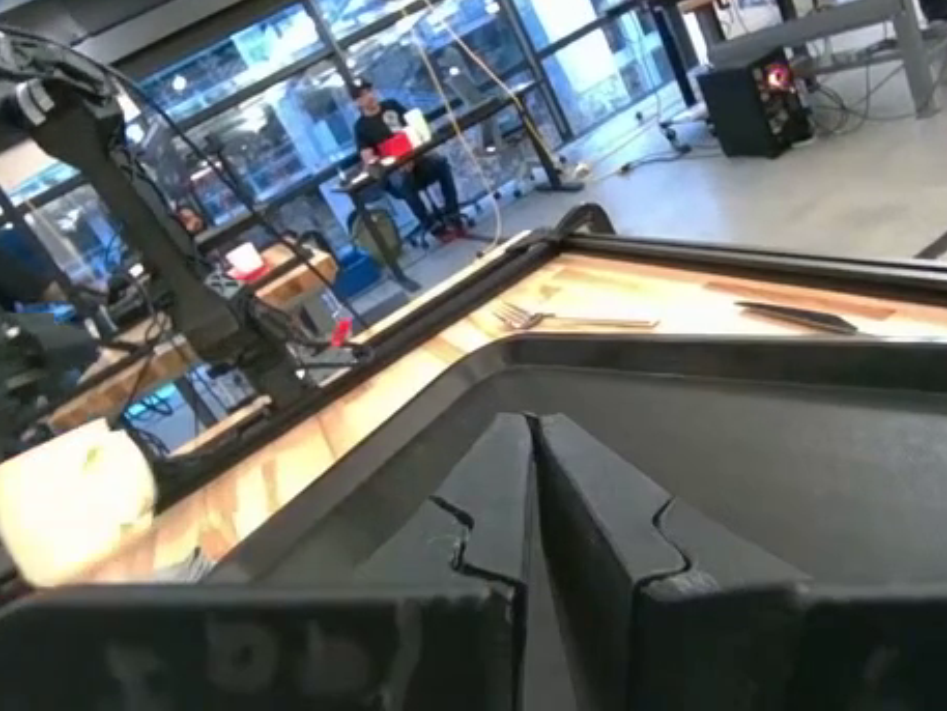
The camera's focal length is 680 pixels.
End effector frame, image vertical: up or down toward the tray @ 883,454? down
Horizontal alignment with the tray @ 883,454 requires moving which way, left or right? right
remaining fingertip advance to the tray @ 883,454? approx. 17.8 cm
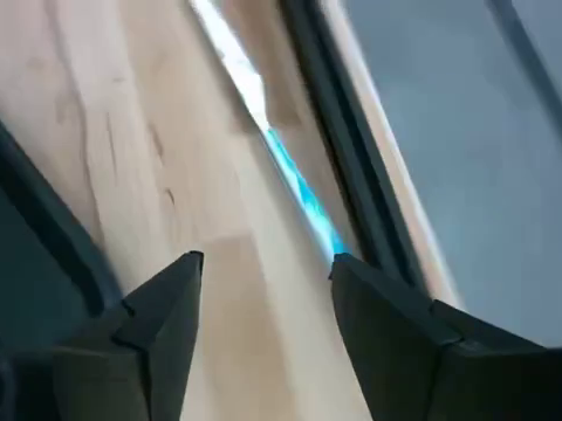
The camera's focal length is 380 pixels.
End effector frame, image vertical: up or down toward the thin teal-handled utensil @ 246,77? up
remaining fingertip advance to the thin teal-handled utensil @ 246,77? approx. 14.7 cm
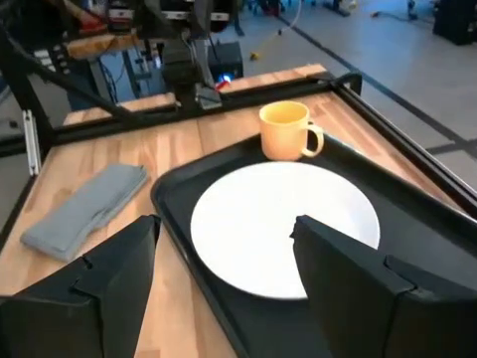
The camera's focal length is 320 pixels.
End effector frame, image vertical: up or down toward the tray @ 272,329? down
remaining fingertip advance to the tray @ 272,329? approx. 18.7 cm
